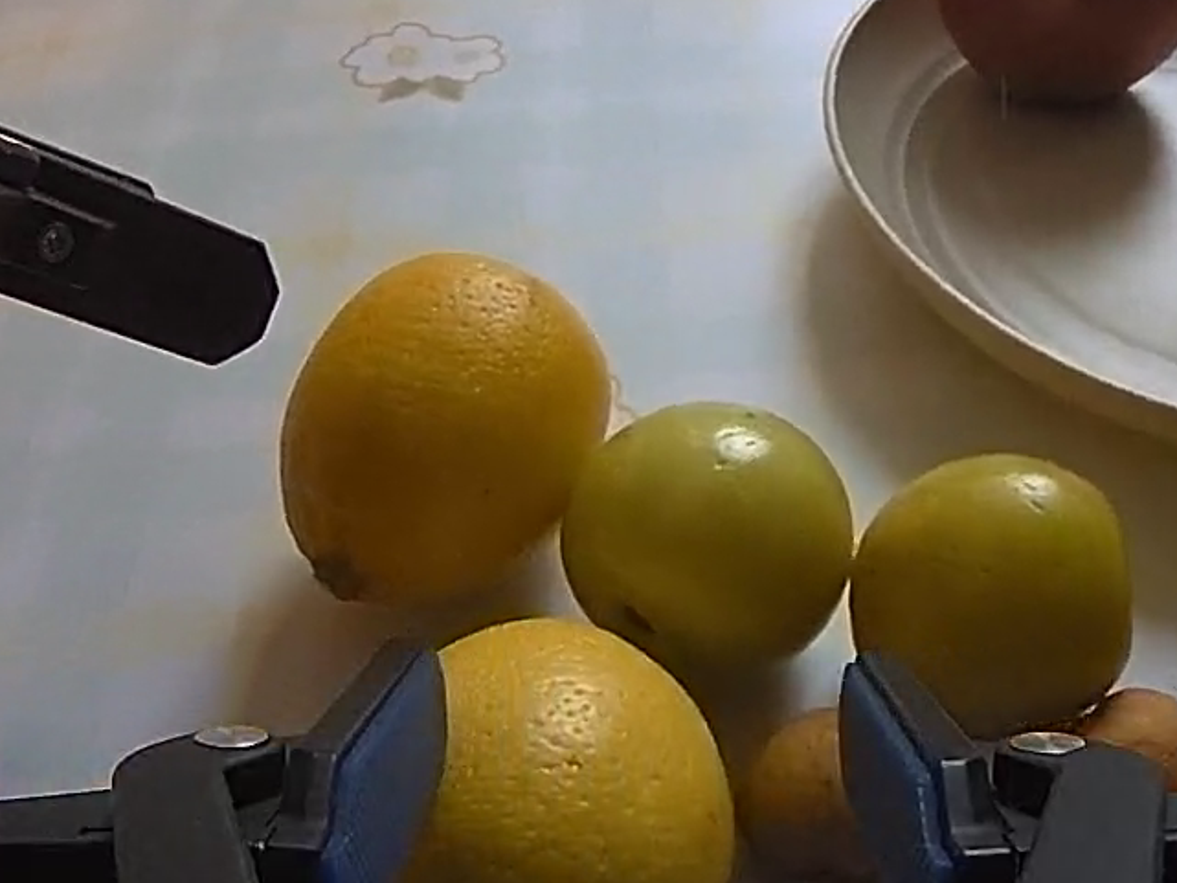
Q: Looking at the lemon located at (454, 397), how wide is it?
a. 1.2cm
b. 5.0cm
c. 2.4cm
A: b
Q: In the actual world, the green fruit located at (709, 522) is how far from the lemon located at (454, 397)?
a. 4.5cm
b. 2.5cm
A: a
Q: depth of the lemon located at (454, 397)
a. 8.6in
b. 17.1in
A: a
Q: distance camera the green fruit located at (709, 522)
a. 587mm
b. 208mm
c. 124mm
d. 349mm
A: b
